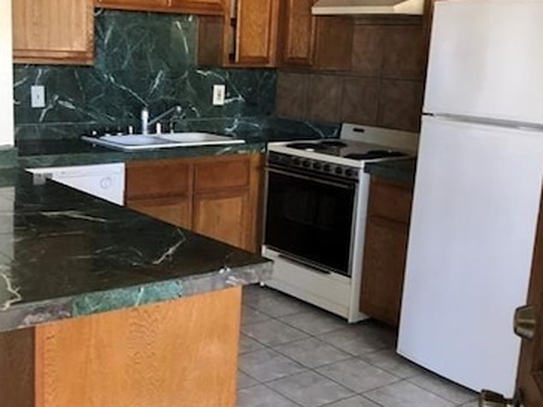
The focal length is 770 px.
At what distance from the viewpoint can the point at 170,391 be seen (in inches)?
79.5

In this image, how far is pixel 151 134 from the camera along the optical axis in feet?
15.5

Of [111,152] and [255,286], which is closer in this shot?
[111,152]

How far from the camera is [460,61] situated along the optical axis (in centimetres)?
343

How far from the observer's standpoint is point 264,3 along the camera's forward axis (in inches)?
192

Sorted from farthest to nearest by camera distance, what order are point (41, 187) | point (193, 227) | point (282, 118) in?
point (282, 118)
point (193, 227)
point (41, 187)

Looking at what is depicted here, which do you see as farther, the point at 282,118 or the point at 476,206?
the point at 282,118

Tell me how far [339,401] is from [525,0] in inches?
71.9

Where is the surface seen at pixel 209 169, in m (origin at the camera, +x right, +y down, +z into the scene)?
(-0.36, -0.20, 4.48)

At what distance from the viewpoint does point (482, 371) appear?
349 cm

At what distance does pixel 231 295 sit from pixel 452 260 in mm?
1724

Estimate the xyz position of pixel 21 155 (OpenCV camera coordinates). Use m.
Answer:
(-1.22, -0.23, 3.69)

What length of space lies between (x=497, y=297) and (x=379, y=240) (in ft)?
2.81

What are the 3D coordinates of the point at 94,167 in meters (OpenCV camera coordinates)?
(-0.91, -0.19, 3.93)

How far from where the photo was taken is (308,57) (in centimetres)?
489

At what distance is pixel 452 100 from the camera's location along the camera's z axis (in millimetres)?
3476

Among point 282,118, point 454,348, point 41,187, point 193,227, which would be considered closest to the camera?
point 41,187

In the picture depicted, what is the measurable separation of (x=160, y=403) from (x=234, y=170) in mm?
2716

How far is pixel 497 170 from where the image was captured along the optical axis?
3.33m

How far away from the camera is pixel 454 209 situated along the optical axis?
3518 millimetres

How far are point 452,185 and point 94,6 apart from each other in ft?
6.94

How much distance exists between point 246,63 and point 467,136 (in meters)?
1.88

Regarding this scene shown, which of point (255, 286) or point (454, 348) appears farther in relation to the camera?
point (255, 286)
